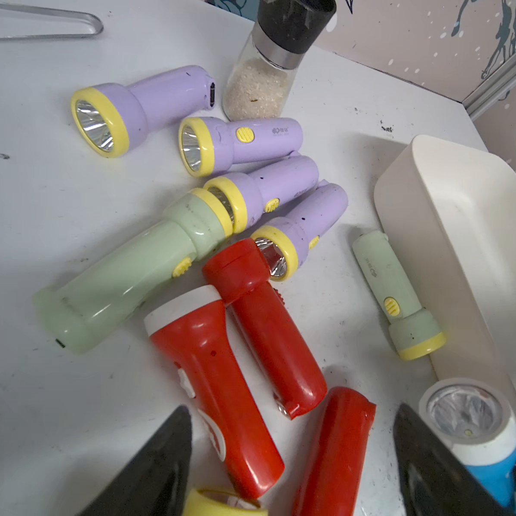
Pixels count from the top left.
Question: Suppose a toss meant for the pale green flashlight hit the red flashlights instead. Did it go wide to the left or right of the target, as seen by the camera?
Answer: left

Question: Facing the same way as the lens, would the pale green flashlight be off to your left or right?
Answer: right

